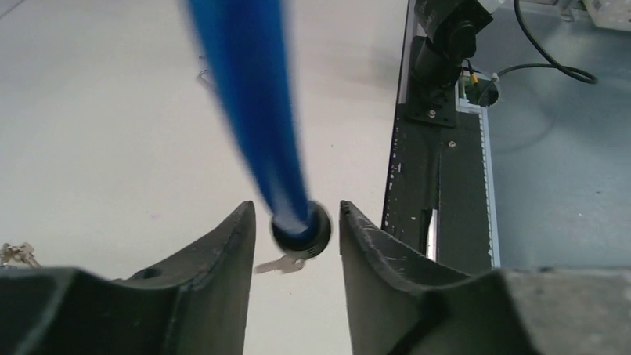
Quick one: fingertip distance to the silver key seen at [283, 266]?
(A) 145 millimetres
(B) 228 millimetres
B
